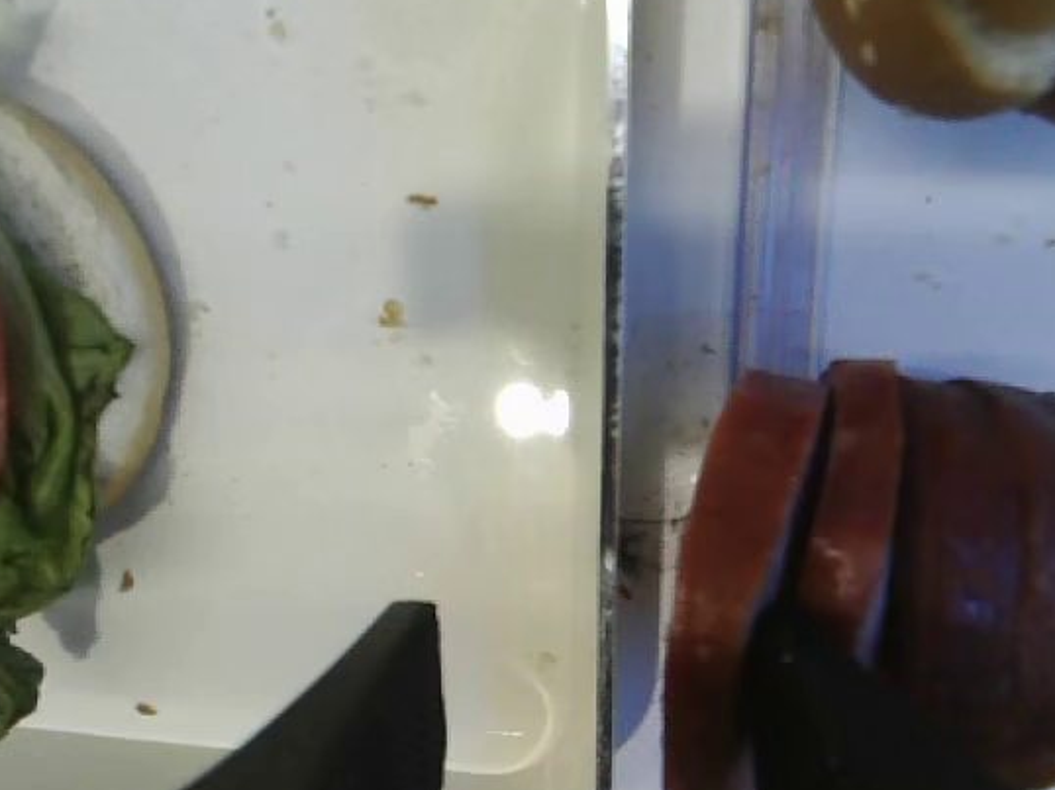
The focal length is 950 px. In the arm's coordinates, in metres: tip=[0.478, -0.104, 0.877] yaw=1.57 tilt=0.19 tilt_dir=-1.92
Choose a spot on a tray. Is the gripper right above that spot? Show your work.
Tray: pixel (357, 159)
Going straight down, the gripper lands at: (653, 451)
Gap right in the picture ≈ -0.054 m
Gap up in the picture ≈ 0.052 m
Picture right, in the arm's axes = (cos(yaw), sin(yaw)) = (cos(1.57), sin(1.57)) = (0.001, 1.000)
Picture up, in the arm's axes = (-sin(yaw), cos(yaw)) = (-1.000, 0.001)
Move = gap right × picture right + gap up × picture up = -0.054 × (0.001, 1.000) + 0.052 × (-1.000, 0.001) = (-0.052, -0.054) m
Goal = tip + move = (0.478, -0.104) + (-0.052, -0.054) = (0.426, -0.158) m
Length of the move = √((-0.052)² + (-0.054)²) = 0.075 m
Lined up (within 0.02 m)? 0.075 ≥ 0.02, so no
